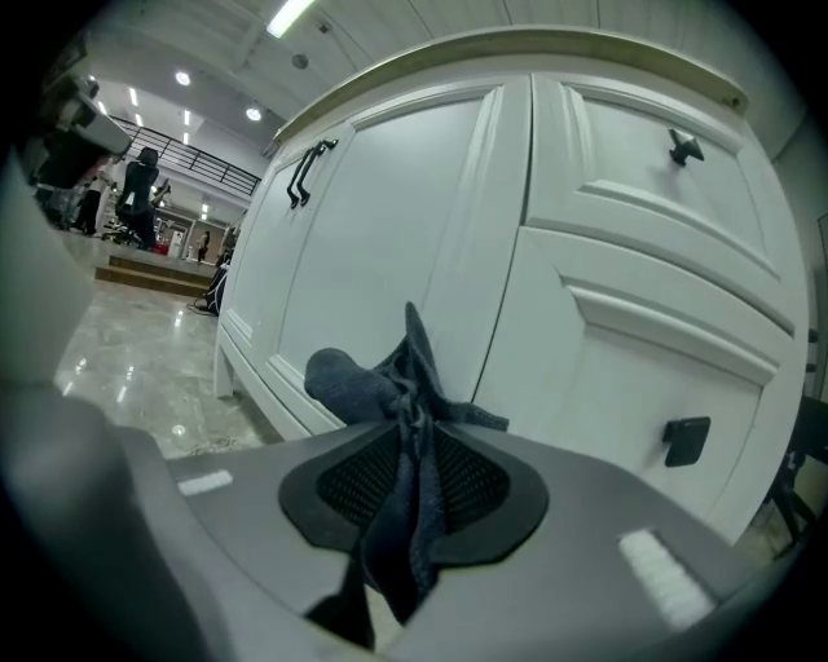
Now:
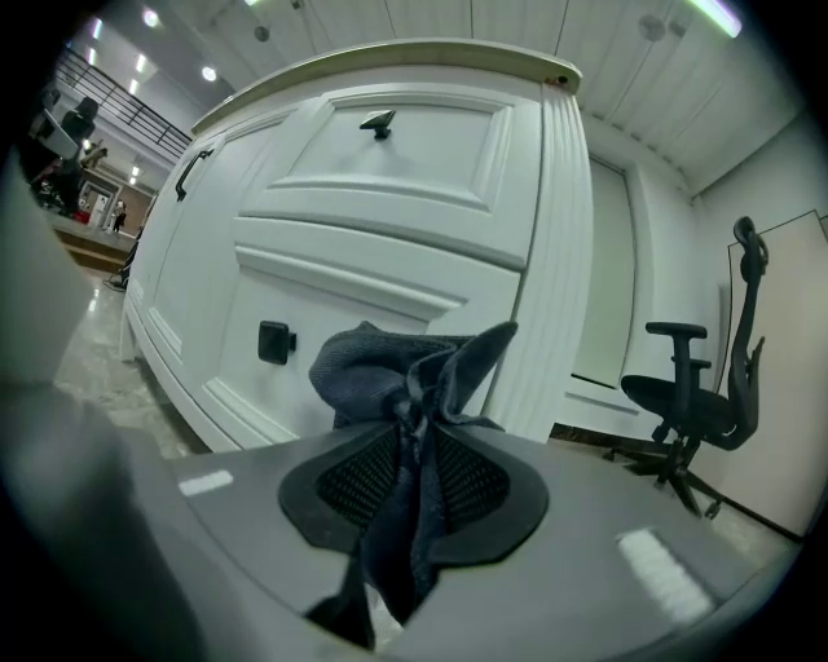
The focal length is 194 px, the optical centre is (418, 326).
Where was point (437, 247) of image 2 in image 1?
out of view
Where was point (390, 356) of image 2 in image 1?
moved
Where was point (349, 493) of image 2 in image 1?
on the gripper
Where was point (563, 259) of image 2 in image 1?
out of view
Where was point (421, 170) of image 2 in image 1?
out of view
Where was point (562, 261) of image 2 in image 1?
out of view
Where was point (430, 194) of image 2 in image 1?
out of view
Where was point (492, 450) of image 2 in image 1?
on the gripper
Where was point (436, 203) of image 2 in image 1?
out of view
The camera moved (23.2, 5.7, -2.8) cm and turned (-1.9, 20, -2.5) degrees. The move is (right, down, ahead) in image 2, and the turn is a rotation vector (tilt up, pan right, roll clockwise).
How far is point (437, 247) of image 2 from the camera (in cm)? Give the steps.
Same point in image 1: out of view, so can't triangulate
Estimated depth ≈ 12.3 cm
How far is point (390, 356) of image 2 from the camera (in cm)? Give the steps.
Same point in image 1: it moved, so can't triangulate
Estimated depth ≈ 11.1 cm
